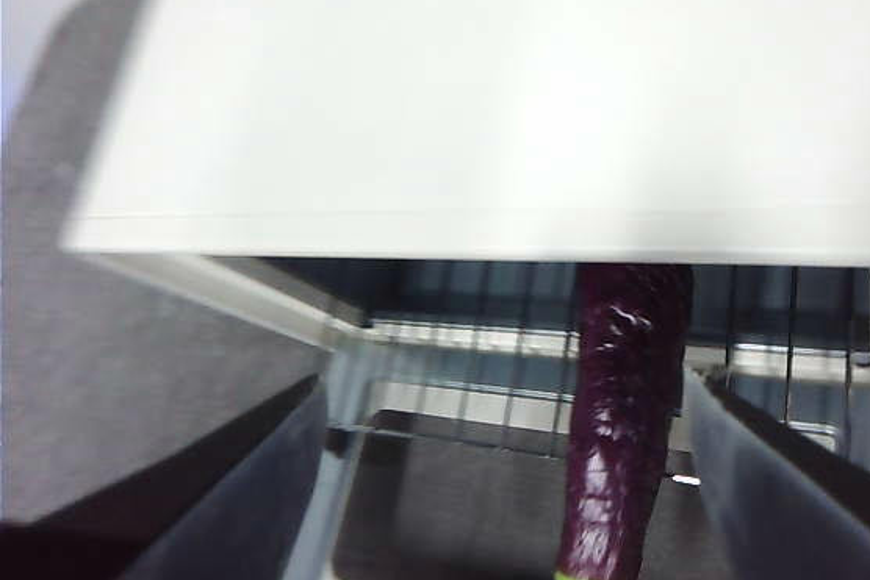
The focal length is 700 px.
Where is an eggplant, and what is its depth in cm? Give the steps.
Location: (626, 400)
Edge pixels: (569, 444), (667, 452)
Span in pixels = sqrt((667 - 569)^2 + (452 - 444)^2) = 98 px
True span ≈ 3.6 cm
Depth = focal length * true span / span in pixels = 700 * 3.6 / 98 = 25.7 cm
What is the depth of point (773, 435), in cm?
10.5
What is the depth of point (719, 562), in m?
0.325
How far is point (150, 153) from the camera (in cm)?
27.1
